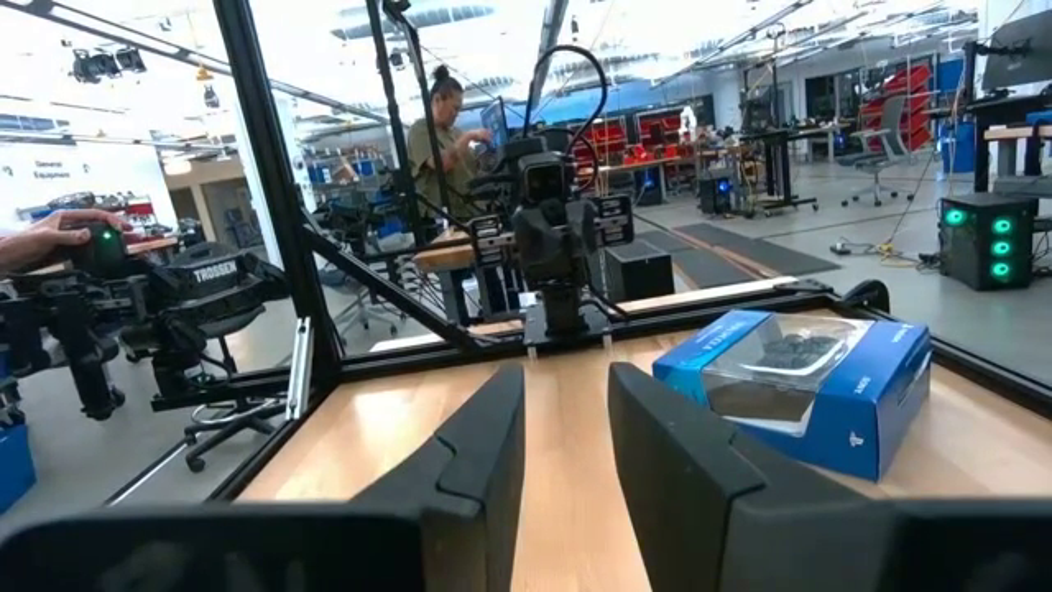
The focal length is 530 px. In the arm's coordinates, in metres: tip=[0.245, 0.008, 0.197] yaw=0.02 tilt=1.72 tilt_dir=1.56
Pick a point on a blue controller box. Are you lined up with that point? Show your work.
Blue controller box: at (816, 379)
Spot straight below the gripper: below the picture
Gap right in the picture ≈ 0.196 m
Gap up in the picture ≈ 0.285 m
Picture right, in the arm's axes = (cos(yaw), sin(yaw)) = (cos(0.02), sin(0.02)) = (1.000, 0.020)
Picture up, in the arm's axes = (-sin(yaw), cos(yaw)) = (-0.020, 1.000)
Move = gap right × picture right + gap up × picture up = 0.196 × (1.000, 0.020) + 0.285 × (-0.020, 1.000) = (0.190, 0.289) m
Target = tip + move = (0.245, 0.008) + (0.190, 0.289) = (0.435, 0.297) m
Distance to move = √(0.190² + 0.289²) = 0.346 m
Lined up (within 0.02 m)? 0.346 ≥ 0.02, so no
